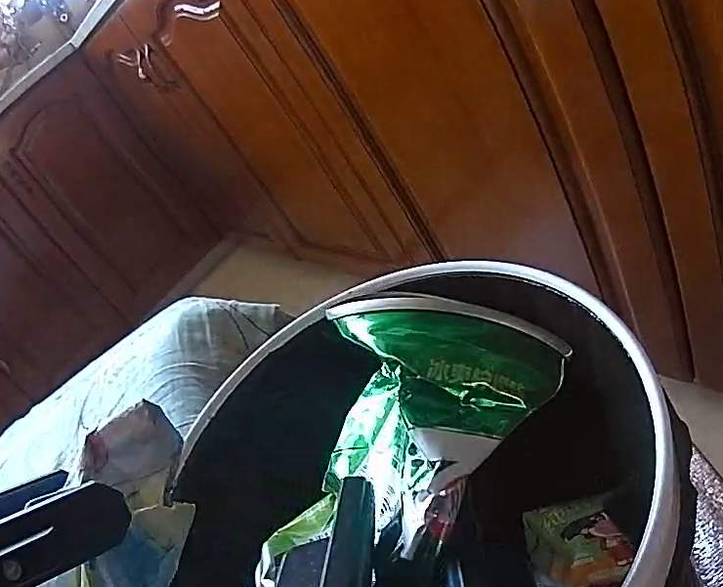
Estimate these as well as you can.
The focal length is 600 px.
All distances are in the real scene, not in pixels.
| the point at (38, 153) to the point at (200, 194) dist | 45cm |
| larger camera distance the point at (330, 88) or the point at (653, 529) | the point at (330, 88) |
| the point at (454, 266)–the point at (330, 88) distance | 55cm |
| nearer to lens (the point at (454, 266) / the point at (109, 479)) | the point at (109, 479) |
